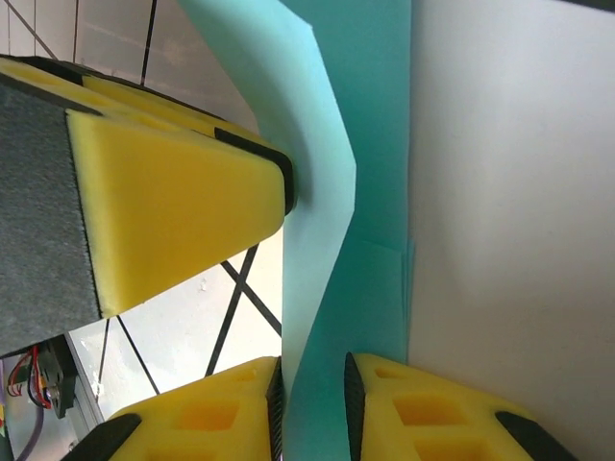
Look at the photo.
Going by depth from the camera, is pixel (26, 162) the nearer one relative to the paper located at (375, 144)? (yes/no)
Yes

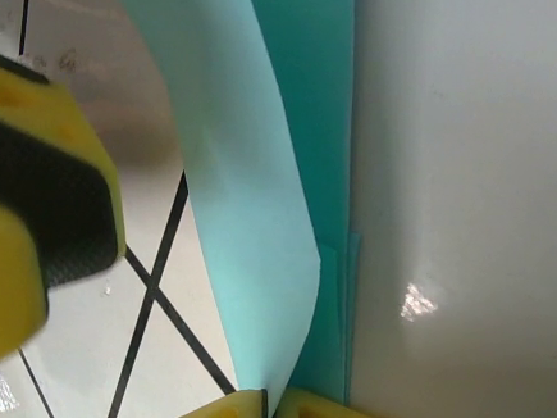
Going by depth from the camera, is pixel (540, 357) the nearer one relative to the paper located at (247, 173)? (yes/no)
Yes

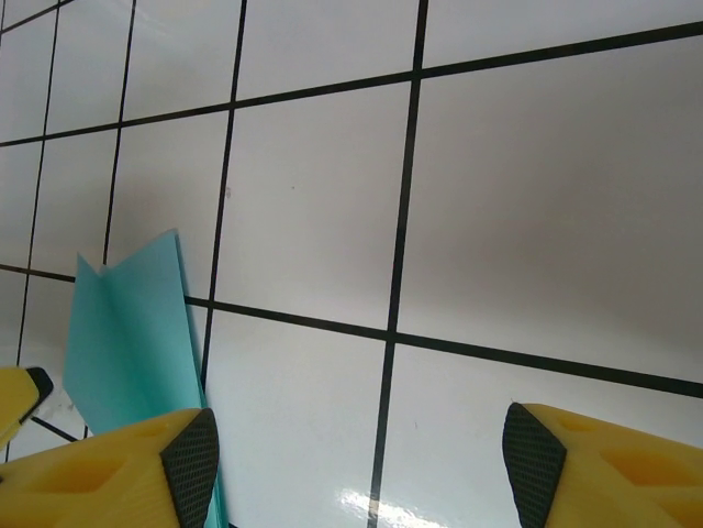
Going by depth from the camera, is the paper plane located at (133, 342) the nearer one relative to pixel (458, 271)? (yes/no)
No

